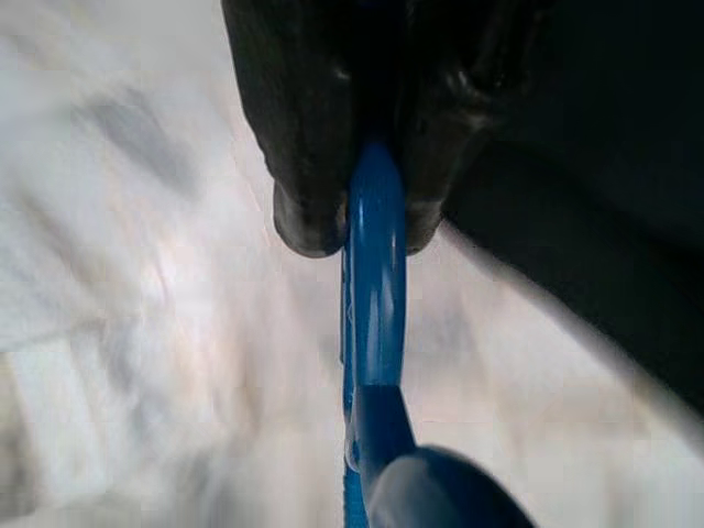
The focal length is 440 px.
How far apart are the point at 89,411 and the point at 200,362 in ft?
0.645

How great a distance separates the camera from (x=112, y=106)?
2.119 ft

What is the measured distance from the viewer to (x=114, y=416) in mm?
699

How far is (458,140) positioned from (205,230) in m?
0.666

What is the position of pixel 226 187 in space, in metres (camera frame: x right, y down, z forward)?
(-0.193, -0.127, 0.673)

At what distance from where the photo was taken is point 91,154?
653 millimetres

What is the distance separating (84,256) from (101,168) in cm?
13.9

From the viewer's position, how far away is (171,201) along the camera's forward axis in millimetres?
670

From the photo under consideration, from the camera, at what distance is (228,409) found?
709mm

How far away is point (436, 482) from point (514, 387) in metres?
0.751

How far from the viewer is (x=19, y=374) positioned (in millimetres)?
679

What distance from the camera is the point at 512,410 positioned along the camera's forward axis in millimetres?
735

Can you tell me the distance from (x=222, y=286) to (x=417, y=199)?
2.164 ft

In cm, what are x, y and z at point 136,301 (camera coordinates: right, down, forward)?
(-33.7, 5.1, 68.2)

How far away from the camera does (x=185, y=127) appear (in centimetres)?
65.4

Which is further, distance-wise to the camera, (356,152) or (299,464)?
(299,464)

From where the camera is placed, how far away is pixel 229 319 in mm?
695

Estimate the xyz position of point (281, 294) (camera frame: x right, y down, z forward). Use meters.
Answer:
(-0.111, 0.039, 0.694)

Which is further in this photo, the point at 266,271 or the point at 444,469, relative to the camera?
the point at 266,271

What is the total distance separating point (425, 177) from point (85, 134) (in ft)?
2.425

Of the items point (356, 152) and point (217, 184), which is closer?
point (356, 152)
